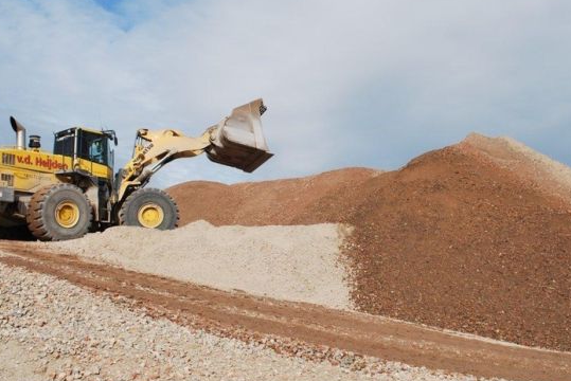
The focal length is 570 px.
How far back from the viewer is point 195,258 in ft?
46.3

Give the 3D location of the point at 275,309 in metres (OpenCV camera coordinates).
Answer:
(-0.17, 2.22, 10.61)

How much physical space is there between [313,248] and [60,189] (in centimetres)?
671

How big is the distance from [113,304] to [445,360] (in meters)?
5.05

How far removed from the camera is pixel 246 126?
1533cm

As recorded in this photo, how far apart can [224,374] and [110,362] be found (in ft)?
3.84

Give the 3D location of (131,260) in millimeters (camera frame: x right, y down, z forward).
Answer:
(-3563, 1637, 13335)

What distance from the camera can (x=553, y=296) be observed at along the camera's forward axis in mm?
13005

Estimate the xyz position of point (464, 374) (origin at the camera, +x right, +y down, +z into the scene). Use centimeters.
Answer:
(252, 258, 795)

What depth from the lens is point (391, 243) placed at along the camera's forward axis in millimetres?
15829

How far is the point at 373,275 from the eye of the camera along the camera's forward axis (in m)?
14.6

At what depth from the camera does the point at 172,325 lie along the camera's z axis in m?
7.29

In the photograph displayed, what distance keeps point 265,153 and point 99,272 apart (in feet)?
19.4

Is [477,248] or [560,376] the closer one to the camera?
[560,376]

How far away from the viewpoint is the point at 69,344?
19.9 feet

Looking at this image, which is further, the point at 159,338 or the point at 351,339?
the point at 351,339

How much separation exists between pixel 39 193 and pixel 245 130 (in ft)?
17.4

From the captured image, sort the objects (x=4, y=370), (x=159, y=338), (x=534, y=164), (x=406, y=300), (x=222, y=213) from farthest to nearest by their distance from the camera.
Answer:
(x=222, y=213) → (x=534, y=164) → (x=406, y=300) → (x=159, y=338) → (x=4, y=370)

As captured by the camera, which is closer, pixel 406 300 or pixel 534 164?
pixel 406 300

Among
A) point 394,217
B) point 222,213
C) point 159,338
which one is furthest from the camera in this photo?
point 222,213

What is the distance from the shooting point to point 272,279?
14.0 m

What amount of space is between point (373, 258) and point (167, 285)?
6410 mm

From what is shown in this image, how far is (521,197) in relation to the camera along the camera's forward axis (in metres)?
16.9
